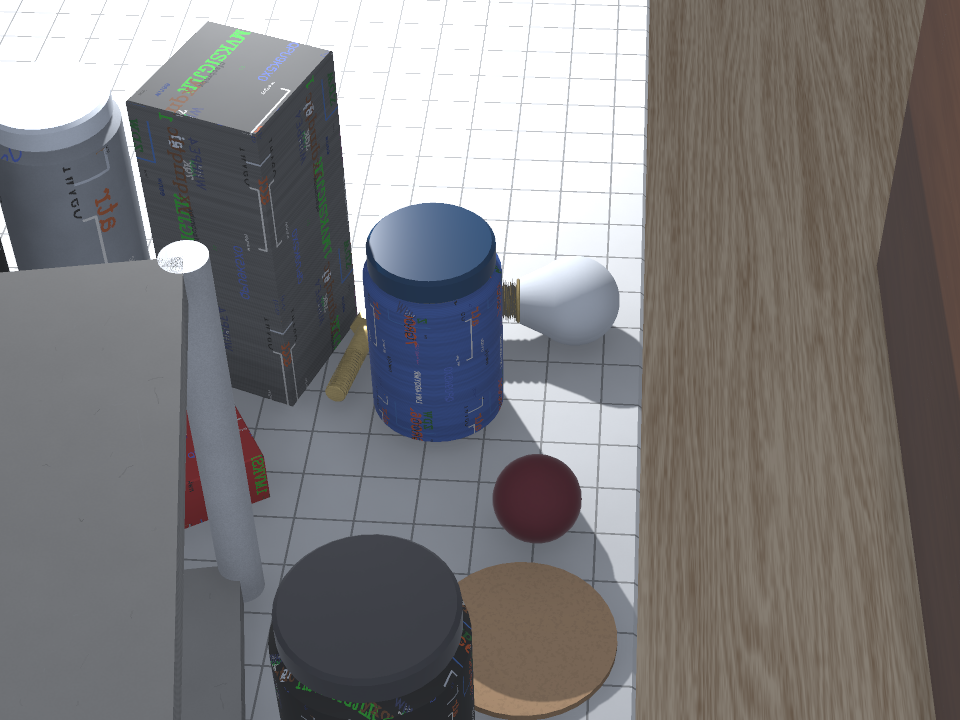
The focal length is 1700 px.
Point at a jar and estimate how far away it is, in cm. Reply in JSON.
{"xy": [434, 321], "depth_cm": 84.6}
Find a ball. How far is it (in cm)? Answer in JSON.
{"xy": [537, 498], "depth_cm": 83.2}
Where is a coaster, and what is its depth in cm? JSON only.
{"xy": [536, 640], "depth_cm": 81.3}
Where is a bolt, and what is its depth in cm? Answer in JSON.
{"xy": [350, 360], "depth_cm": 94.1}
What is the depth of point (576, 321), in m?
0.935
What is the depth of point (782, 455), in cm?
181.9
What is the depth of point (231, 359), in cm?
93.0
